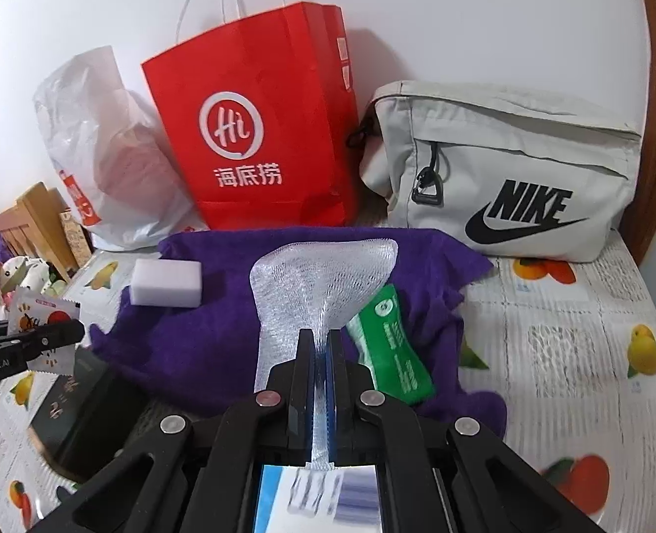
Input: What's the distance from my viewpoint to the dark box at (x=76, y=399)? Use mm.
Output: around 174 mm
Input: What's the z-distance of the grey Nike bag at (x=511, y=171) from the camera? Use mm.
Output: around 242 mm
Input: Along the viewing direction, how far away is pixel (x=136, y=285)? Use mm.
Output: around 280 mm
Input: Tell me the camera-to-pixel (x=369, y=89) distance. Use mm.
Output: around 353 mm
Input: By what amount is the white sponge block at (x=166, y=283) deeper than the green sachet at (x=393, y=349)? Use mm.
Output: around 61 mm
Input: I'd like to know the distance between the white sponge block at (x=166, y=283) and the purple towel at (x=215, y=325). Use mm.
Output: around 70 mm
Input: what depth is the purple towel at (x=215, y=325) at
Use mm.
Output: around 297 mm
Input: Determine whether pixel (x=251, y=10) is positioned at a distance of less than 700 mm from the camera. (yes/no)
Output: yes
